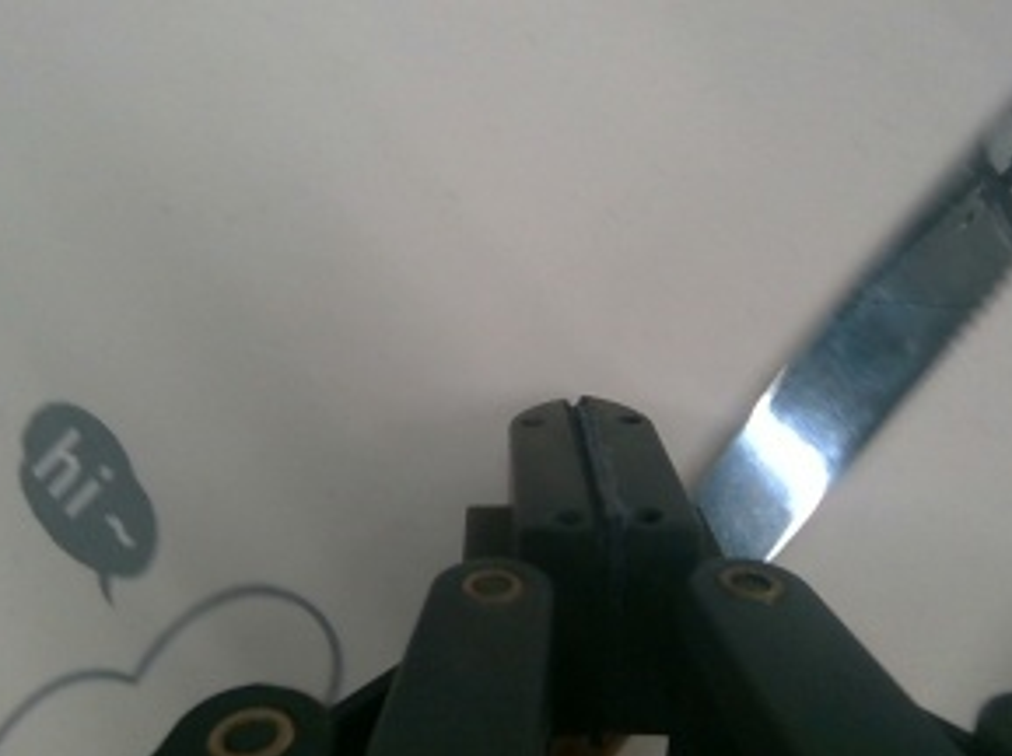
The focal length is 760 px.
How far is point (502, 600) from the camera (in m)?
0.07
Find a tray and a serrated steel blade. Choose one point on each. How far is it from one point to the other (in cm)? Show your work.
Tray: at (197, 211), depth: about 12.3 cm
Serrated steel blade: at (919, 299), depth: about 10.8 cm
Difference across the image: about 11.0 cm
Depth difference = 12.3 - 10.8 = 1.5 cm
Distance = sqrt(difference across the image^2 + depth difference^2) = sqrt(11.0^2 + 1.5^2) = 11.1 cm
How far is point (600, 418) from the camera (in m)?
0.10
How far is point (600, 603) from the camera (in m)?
0.08
